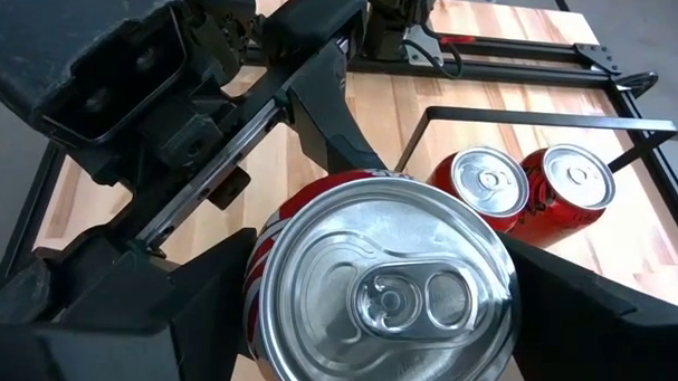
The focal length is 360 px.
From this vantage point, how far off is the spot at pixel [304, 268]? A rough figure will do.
Roughly 0.08 m.
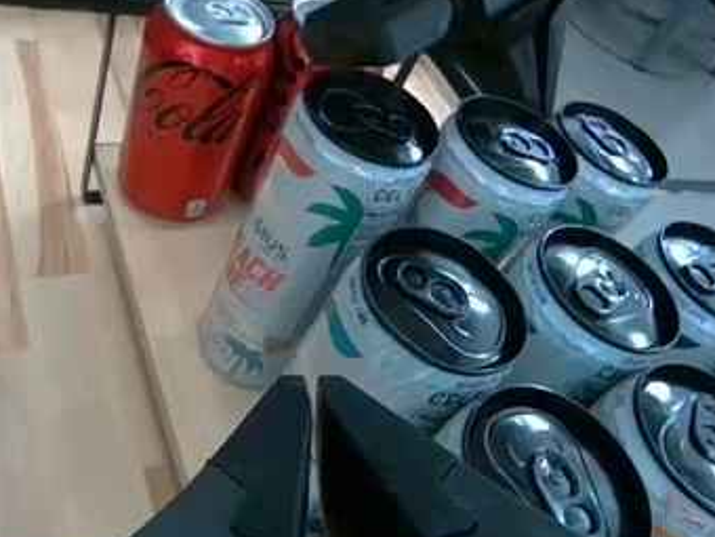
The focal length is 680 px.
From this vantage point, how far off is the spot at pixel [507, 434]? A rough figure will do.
Roughly 0.19 m.
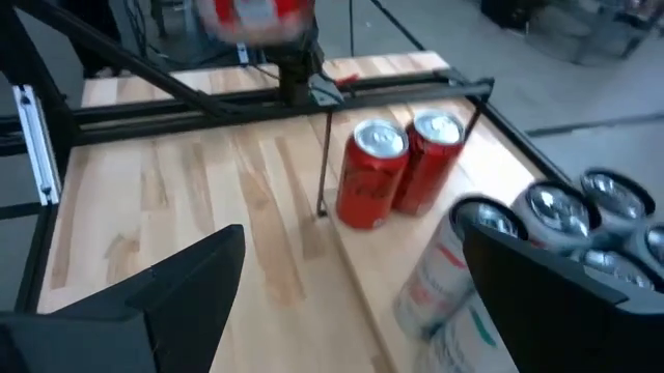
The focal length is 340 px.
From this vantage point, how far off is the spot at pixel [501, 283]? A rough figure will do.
Roughly 0.09 m.
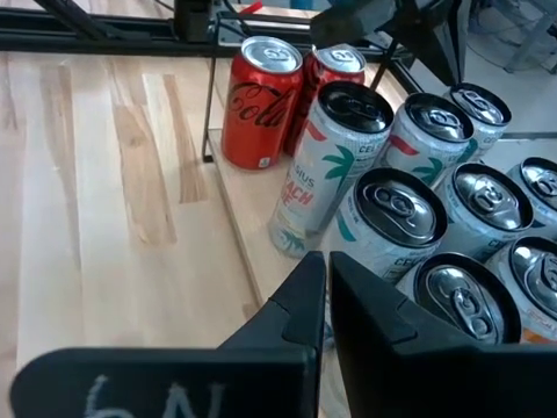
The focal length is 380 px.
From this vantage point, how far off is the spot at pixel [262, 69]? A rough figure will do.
Roughly 0.31 m.
